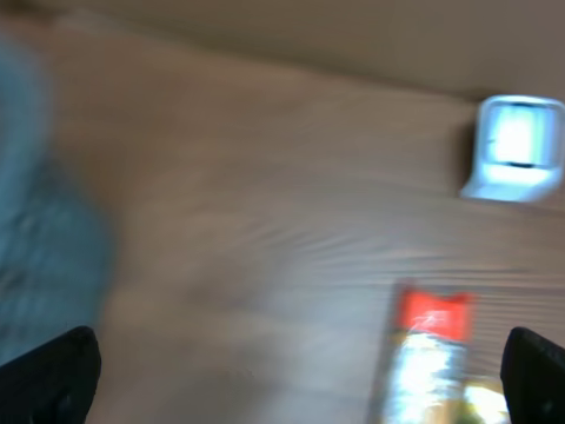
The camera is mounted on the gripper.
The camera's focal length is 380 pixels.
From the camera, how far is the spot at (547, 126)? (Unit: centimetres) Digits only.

48.1

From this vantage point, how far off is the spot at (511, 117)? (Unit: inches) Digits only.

18.9

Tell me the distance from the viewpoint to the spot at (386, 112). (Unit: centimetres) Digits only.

57.5

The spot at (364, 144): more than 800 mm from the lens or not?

No.

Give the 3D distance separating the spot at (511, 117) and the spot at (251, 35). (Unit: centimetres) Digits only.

37.4

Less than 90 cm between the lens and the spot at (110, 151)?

Yes.

